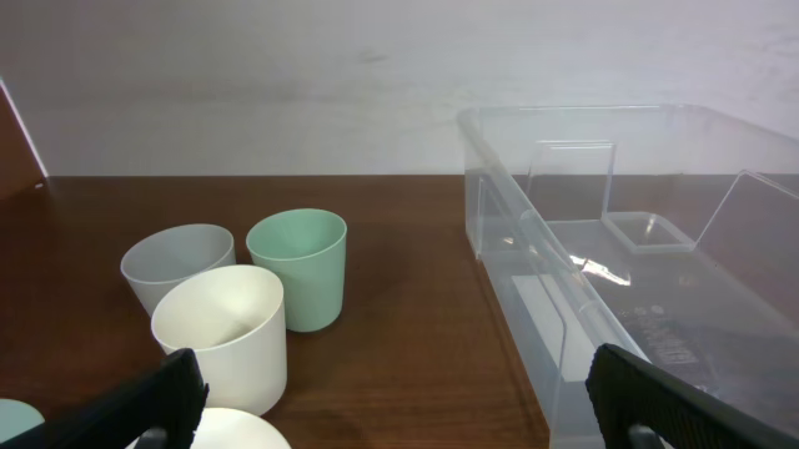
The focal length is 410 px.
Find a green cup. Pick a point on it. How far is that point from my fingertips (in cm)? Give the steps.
Where the fingertips would meet: at (396, 368), depth ≈ 9.5 cm
Green cup: at (297, 237), depth ≈ 35.4 cm
Forward = object depth − fingertip depth = 35.4 − 9.5 = 25.9 cm
Right of the fingertips ≈ -8.8 cm
Down from the fingertips ≈ -2.3 cm
Straight-line distance = √(forward² + right² + down²) = √(25.9² + (-8.8)² + (-2.3)²) = 27.5 cm
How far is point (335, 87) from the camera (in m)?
0.565
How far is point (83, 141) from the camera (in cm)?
60.3
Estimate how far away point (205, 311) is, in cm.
27.6
